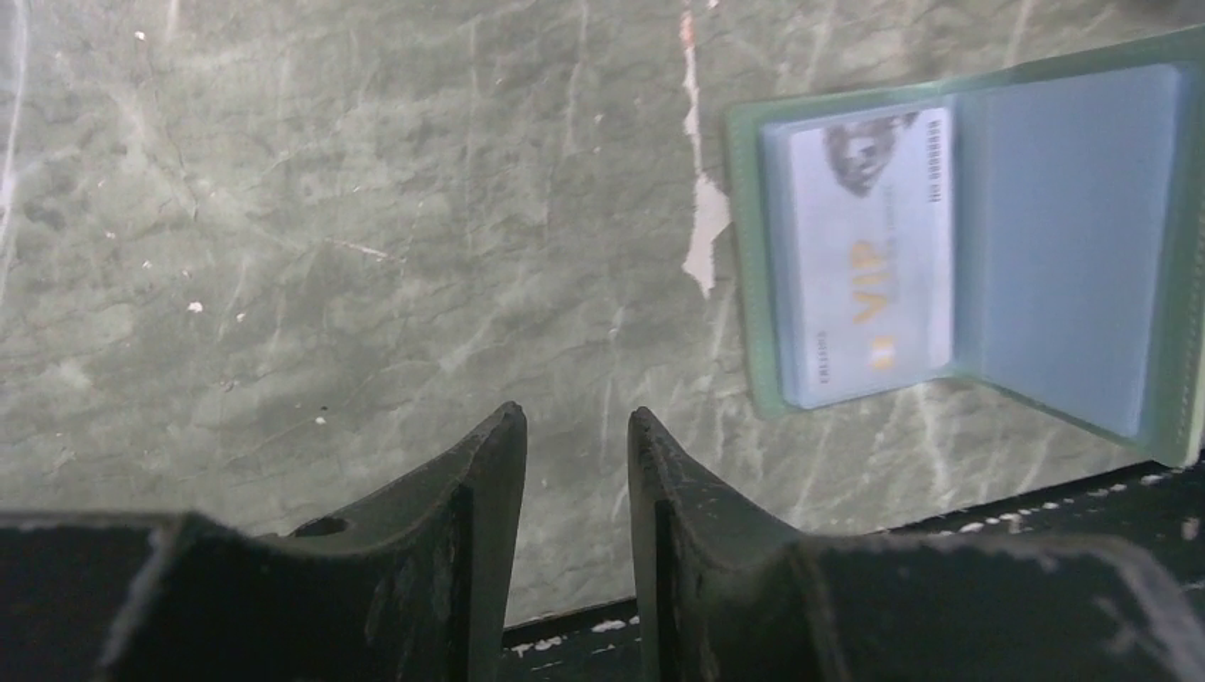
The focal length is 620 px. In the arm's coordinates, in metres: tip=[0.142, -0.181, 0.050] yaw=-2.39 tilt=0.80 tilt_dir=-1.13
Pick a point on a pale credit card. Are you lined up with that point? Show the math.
Pale credit card: at (871, 205)
Where the gripper would land if lowered straight down: (536, 380)
Error right in the image ≈ 0.102 m
Error up in the image ≈ 0.057 m
Image right, in the arm's axes = (cos(yaw), sin(yaw)) = (cos(-2.39), sin(-2.39)) = (-0.731, -0.683)
Image up, in the arm's axes = (-sin(yaw), cos(yaw)) = (0.683, -0.731)
Move = error right × image right + error up × image up = 0.102 × (-0.731, -0.683) + 0.057 × (0.683, -0.731) = (-0.036, -0.111) m
Goal = tip + move = (0.142, -0.181) + (-0.036, -0.111) = (0.106, -0.292) m
Length of the move = √((-0.036)² + (-0.111)²) = 0.117 m
Lined up (within 0.02 m)? 0.117 ≥ 0.02, so no
